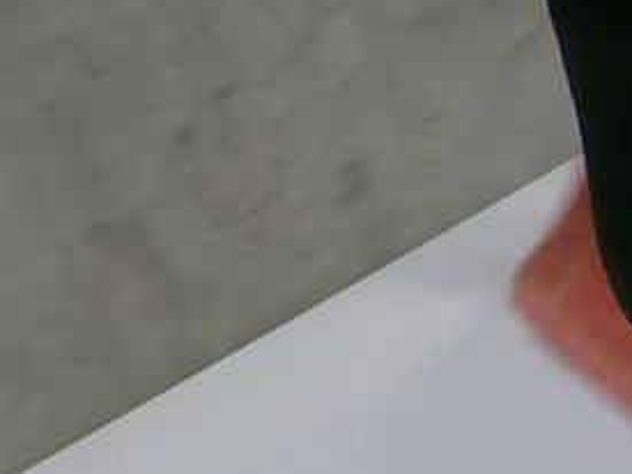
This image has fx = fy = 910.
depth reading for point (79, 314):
56.8 centimeters
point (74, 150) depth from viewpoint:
56.0 centimeters
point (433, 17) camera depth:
70.8 centimeters
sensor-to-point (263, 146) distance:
63.5 centimeters
